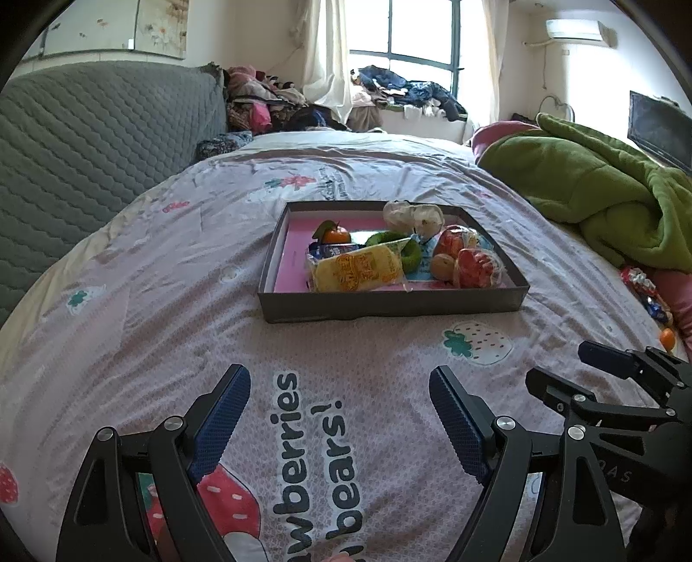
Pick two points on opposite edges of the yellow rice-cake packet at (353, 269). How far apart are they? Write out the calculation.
Actual size ≈ 8.6 cm
Edges: (310, 276), (401, 262)
Size in the image = √((401 - 310)² + (276 - 262)²) = 92 px
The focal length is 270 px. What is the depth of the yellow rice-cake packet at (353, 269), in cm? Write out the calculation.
Distance from the camera = focal length × actual size / size in the image = 270 × 8.6 / 92 = 25.2 cm
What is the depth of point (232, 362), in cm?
20.9
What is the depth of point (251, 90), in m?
1.343
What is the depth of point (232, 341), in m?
0.226
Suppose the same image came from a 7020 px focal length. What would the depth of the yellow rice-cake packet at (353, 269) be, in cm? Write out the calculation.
Distance from the camera = focal length × actual size / size in the image = 7020 × 8.6 / 92 = 656.2 cm
